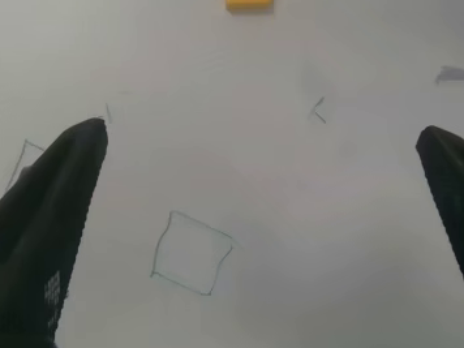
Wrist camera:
The square at (193, 246) less wide than 10 centimetres?

Yes

